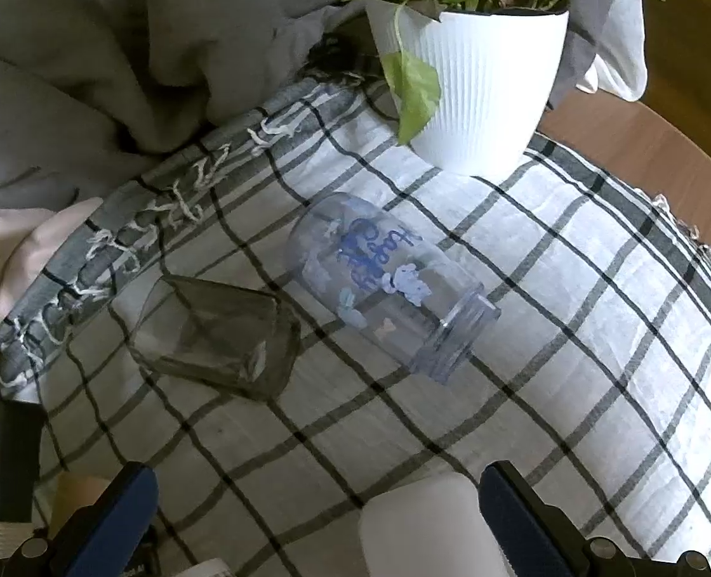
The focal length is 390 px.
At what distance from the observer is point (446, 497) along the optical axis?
15.7 cm

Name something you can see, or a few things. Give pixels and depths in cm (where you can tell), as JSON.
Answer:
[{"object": "pink cup", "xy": [80, 486], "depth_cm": 17.8}, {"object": "white cup", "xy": [428, 547], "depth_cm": 14.3}, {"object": "clear printed bottle", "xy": [388, 291]}, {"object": "white plant pot", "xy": [476, 75], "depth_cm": 21.1}, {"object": "grey glass", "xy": [216, 337]}]

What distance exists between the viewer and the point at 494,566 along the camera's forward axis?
0.453 feet

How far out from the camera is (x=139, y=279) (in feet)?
1.016

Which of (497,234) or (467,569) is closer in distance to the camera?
(467,569)

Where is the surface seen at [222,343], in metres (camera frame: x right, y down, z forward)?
(-0.079, 0.032, 0.223)

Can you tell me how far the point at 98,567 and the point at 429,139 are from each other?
0.325 m

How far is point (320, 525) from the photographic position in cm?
20.5

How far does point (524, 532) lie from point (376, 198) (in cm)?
27.3

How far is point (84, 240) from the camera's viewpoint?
29.5 cm

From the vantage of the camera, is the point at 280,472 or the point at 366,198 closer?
the point at 280,472

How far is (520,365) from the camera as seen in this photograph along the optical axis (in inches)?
9.26

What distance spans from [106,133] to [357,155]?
0.713 feet

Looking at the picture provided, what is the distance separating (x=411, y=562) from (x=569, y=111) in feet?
1.432

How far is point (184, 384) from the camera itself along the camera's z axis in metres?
0.263

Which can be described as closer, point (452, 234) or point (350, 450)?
point (350, 450)

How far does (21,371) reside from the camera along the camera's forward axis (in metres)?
0.281

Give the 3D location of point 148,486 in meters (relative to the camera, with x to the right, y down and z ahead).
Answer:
(-0.056, 0.052, 0.085)
